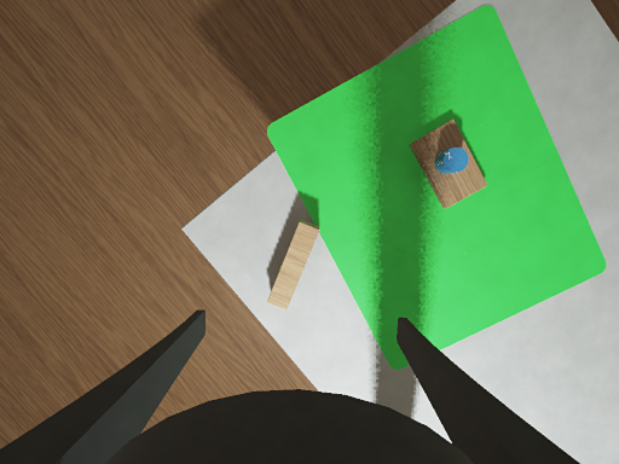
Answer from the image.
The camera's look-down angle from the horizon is 83°.
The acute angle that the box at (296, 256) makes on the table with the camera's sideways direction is 68°.
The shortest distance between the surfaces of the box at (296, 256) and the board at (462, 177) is 8 inches.
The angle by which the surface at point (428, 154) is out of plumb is 89°.
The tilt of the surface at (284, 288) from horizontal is 0°.
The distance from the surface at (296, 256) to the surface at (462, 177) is 12 inches.
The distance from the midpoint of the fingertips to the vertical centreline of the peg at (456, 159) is 10 inches.
